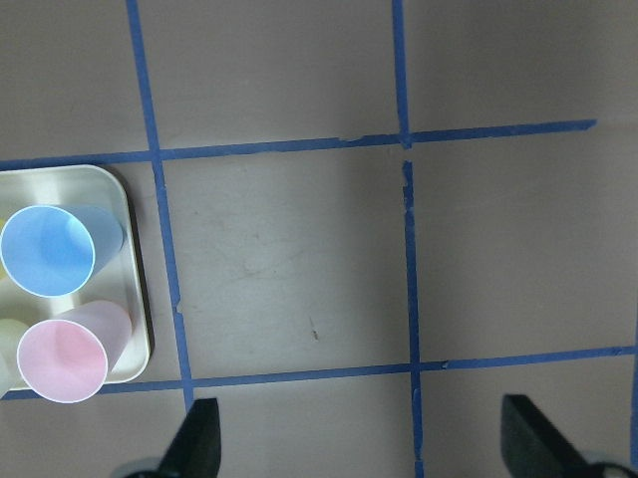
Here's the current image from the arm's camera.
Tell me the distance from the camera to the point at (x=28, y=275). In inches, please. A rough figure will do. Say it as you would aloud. Fourteen inches
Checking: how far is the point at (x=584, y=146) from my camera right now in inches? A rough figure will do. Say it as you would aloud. Sixteen inches
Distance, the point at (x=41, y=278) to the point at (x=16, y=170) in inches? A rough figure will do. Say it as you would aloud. Four inches
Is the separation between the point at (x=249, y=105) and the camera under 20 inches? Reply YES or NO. YES
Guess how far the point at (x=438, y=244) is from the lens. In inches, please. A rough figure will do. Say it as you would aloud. Sixteen inches
